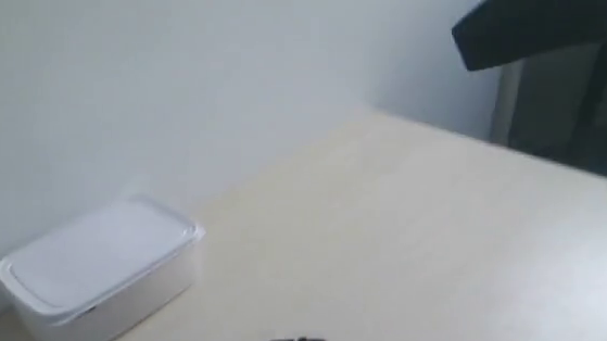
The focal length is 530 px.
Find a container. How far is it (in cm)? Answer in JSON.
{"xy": [99, 273], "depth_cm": 52.1}
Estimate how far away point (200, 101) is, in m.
0.651
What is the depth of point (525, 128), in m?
2.296
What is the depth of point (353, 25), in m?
0.809
